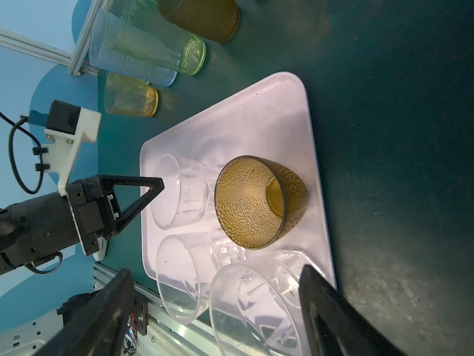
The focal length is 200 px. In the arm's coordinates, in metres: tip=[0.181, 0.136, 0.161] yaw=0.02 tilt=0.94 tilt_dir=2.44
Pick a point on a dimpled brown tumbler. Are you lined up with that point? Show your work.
Dimpled brown tumbler: at (260, 194)
Going straight down, the gripper lands at: (319, 227)
Gap right in the picture ≈ -0.058 m
Gap up in the picture ≈ 0.029 m
Picture right, in the arm's axes = (cos(yaw), sin(yaw)) = (cos(0.02), sin(0.02)) = (1.000, 0.020)
Picture up, in the arm's axes = (-sin(yaw), cos(yaw)) = (-0.020, 1.000)
Move = gap right × picture right + gap up × picture up = -0.058 × (1.000, 0.020) + 0.029 × (-0.020, 1.000) = (-0.059, 0.028) m
Goal = tip + move = (0.181, 0.136) + (-0.059, 0.028) = (0.122, 0.164) m
Distance to move = √((-0.059)² + 0.028²) = 0.065 m
Lined up (within 0.02 m)? 0.065 ≥ 0.02, so no
